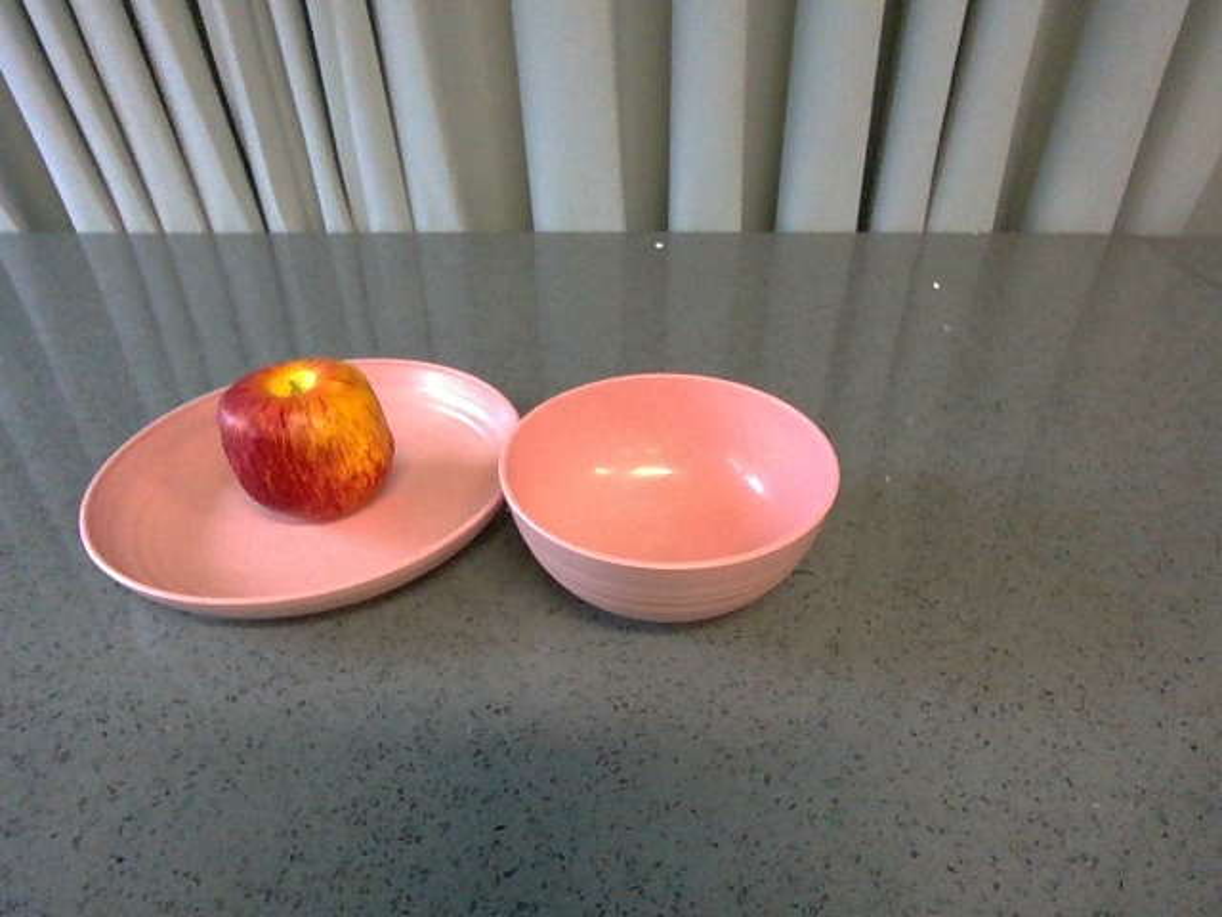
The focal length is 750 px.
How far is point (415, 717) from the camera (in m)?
0.27
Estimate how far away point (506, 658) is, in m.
0.29
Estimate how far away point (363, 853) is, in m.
0.23
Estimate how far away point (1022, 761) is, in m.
0.25
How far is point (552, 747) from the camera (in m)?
0.26
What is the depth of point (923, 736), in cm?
25.8
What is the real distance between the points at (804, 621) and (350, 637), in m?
0.18
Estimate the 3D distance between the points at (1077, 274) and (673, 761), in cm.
60.5
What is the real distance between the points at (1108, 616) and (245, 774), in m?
0.33
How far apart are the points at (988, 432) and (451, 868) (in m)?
0.35
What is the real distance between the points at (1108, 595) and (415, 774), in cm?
28.7
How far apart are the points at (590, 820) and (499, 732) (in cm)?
4.5
